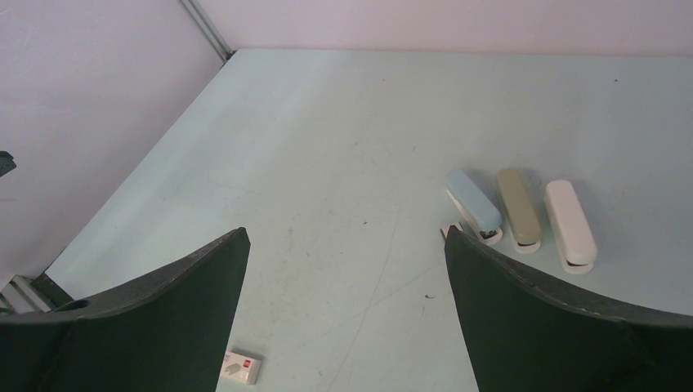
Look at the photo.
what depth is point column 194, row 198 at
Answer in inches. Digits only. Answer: 26.9
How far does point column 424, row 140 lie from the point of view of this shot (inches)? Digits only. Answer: 22.3
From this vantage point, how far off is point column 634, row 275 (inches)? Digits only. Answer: 14.5
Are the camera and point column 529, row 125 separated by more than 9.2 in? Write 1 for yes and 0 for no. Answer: 1
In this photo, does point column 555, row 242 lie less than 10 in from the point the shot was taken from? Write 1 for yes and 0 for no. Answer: 0
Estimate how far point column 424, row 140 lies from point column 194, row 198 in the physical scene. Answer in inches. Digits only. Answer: 17.6
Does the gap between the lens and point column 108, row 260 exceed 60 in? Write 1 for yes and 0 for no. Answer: 0
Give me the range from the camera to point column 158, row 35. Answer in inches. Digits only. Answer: 34.1
